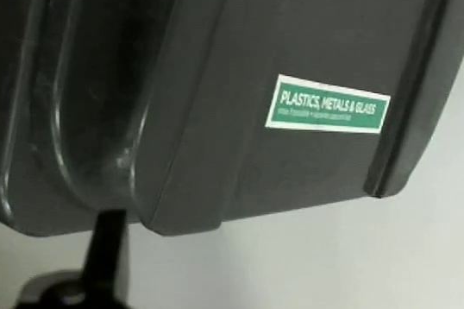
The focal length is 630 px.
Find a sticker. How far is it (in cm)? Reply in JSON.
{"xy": [329, 104], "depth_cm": 42.6}
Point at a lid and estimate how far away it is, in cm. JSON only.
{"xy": [355, 4], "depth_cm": 41.9}
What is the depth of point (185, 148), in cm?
31.7
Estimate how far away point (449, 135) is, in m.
0.705
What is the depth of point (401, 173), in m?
0.561
